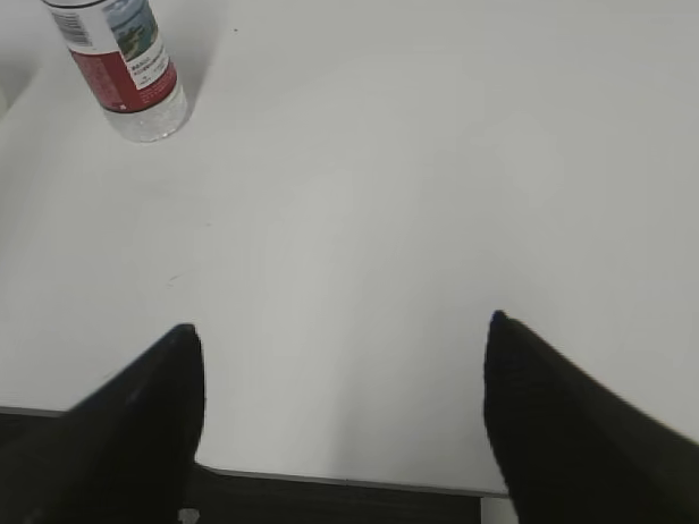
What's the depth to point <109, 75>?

Point <109, 75> lies at roughly 15.2 in from the camera.

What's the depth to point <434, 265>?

Point <434, 265> lies at roughly 15.1 in from the camera.

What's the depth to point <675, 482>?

Point <675, 482> lies at roughly 2.6 in from the camera.

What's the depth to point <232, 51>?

Point <232, 51> lies at roughly 20.2 in from the camera.

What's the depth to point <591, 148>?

Point <591, 148> lies at roughly 17.0 in from the camera.

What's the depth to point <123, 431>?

Point <123, 431> lies at roughly 3.2 in from the camera.

